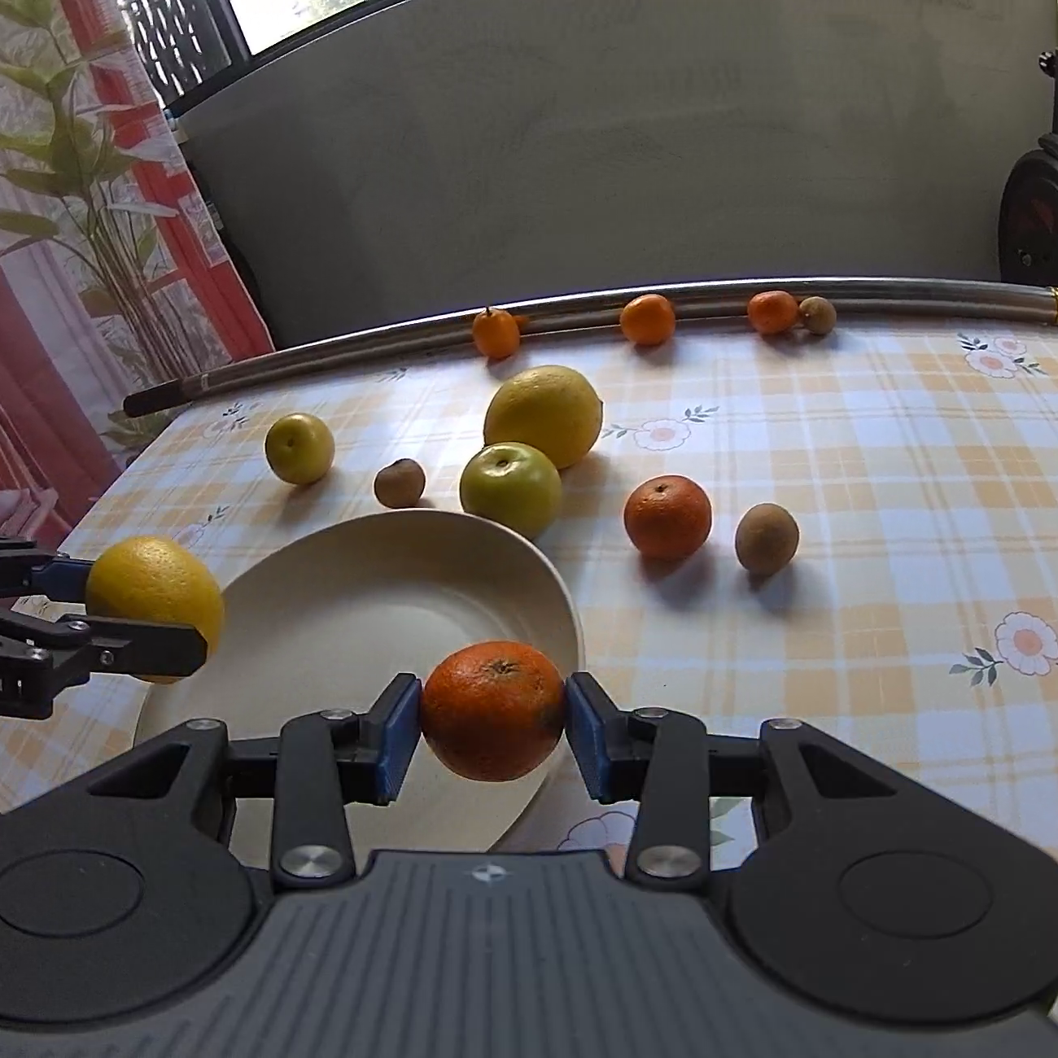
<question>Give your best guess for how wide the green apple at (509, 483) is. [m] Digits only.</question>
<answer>0.045</answer>
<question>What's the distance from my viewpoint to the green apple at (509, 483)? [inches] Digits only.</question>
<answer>10.3</answer>
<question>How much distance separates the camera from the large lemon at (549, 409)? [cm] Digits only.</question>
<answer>28.4</answer>
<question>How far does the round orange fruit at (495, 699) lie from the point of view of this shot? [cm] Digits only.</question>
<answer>11.3</answer>
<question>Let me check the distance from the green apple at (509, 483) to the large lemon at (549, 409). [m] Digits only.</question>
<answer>0.049</answer>
